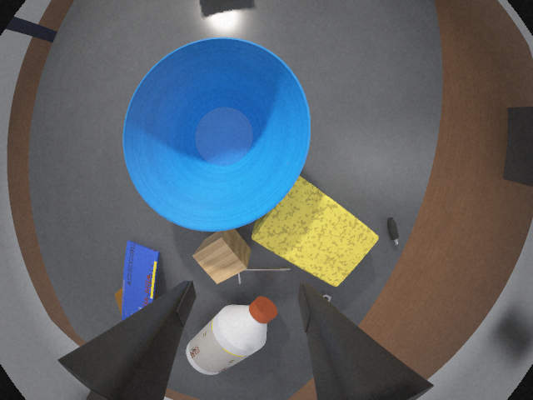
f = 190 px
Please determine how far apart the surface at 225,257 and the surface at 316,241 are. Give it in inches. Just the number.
3.4

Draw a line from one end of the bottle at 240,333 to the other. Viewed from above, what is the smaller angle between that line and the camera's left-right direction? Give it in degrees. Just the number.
54

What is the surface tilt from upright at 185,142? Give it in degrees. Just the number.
38

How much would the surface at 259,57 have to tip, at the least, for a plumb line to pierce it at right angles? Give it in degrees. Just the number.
58

